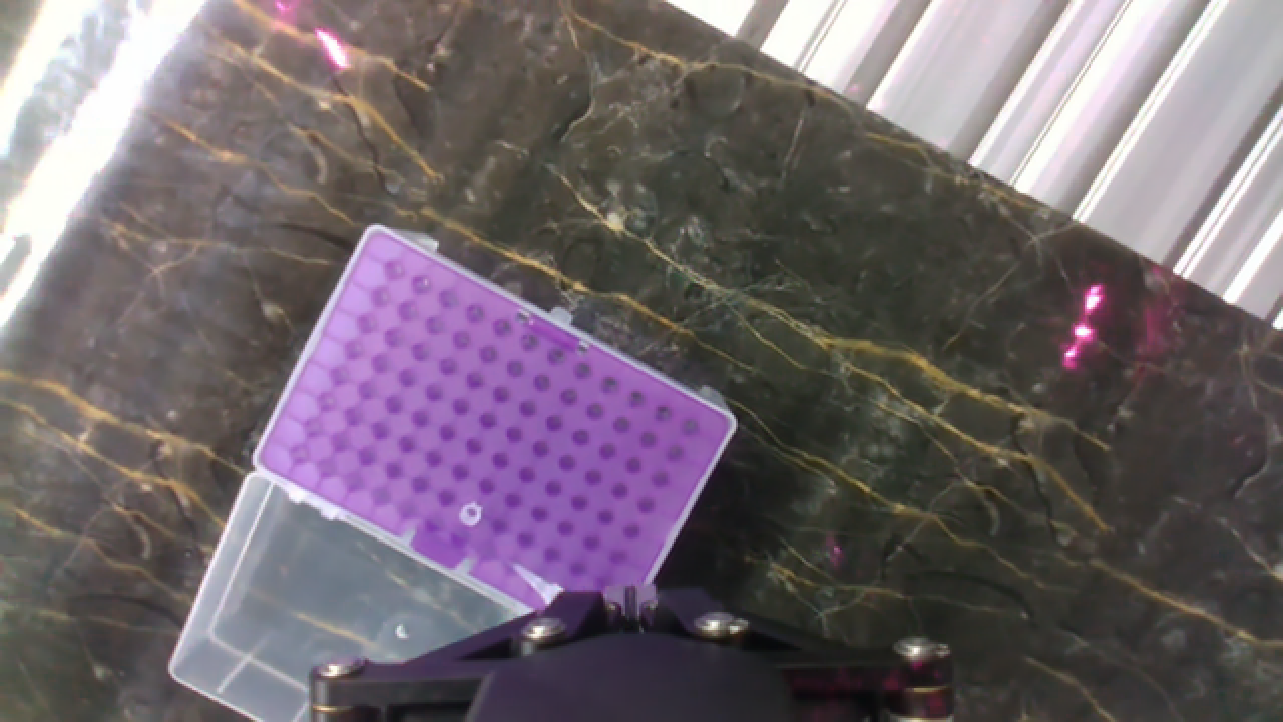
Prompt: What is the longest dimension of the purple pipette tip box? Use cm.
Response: My estimate is 12.2 centimetres.

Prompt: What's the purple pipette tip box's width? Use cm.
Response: That'd be about 8.4 centimetres.

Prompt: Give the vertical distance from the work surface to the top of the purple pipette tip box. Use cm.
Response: It reaches 4.6 centimetres.

